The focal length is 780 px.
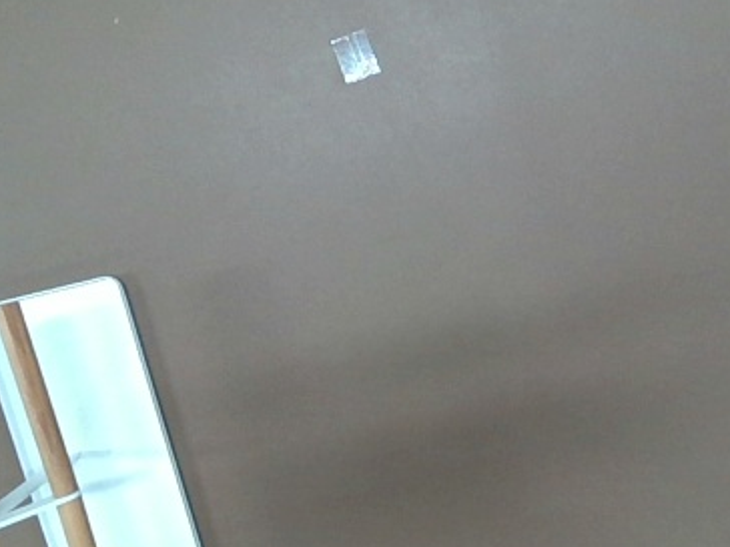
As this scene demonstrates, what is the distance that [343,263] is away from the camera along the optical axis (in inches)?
21.22

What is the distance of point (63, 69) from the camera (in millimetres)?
537

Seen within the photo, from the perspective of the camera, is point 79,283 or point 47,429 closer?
point 47,429

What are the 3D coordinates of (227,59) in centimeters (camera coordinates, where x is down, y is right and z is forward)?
(-14.3, -9.1, 52.8)

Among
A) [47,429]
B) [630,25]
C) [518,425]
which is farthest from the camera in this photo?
[518,425]

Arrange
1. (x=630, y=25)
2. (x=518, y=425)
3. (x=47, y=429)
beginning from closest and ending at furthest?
(x=47, y=429) → (x=630, y=25) → (x=518, y=425)

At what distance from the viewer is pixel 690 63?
0.51 metres

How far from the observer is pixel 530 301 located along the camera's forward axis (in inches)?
21.00

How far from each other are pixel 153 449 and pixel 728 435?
0.41 meters

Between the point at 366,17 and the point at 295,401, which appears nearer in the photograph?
the point at 366,17

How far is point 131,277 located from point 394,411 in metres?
0.21

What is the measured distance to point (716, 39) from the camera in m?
0.51

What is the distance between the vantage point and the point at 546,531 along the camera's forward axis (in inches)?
21.74

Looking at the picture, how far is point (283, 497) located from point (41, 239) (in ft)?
0.81

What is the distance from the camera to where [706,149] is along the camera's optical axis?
0.51 meters

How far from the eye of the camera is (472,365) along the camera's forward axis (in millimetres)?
541

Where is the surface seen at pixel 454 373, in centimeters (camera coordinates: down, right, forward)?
(7.1, 6.3, 54.3)

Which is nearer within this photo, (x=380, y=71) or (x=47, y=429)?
(x=47, y=429)

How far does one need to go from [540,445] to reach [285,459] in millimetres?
182

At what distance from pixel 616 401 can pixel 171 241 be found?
1.084ft

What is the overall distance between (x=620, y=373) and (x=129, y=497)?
36.3 cm

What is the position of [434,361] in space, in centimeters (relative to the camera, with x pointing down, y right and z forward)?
(6.2, 4.9, 54.3)

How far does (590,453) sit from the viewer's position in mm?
543
